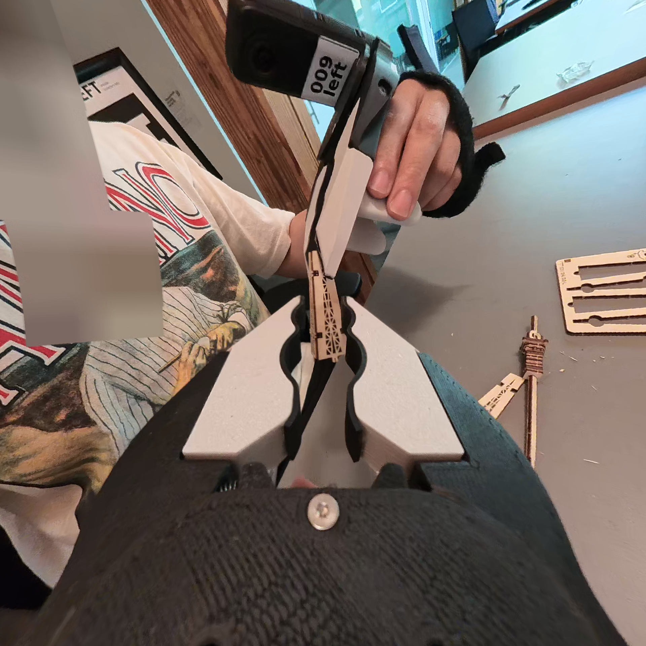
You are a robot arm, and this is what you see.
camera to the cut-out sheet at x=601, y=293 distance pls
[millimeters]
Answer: roughly 205 mm
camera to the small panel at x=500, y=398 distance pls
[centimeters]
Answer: roughly 18.6 cm
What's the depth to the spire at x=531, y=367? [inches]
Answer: roughly 7.2 in
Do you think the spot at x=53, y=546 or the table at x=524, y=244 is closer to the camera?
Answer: the spot at x=53, y=546
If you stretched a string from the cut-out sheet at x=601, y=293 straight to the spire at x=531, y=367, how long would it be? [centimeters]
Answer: roughly 9.0 cm
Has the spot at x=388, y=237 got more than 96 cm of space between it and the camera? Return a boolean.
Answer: true
